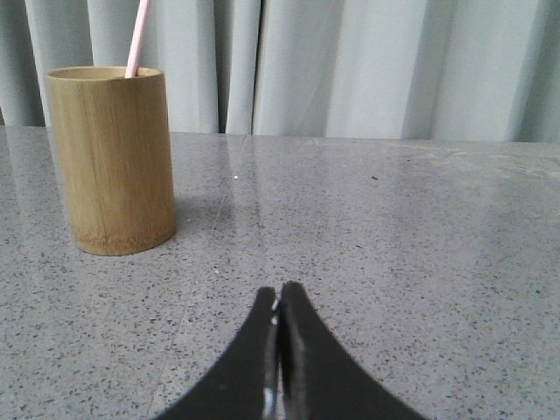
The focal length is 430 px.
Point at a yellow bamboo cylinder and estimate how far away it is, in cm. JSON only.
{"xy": [109, 117], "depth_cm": 28.1}
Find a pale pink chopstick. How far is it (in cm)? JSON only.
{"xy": [136, 45], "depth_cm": 33.8}
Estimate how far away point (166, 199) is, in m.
0.333
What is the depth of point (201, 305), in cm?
27.0
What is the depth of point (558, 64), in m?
0.649
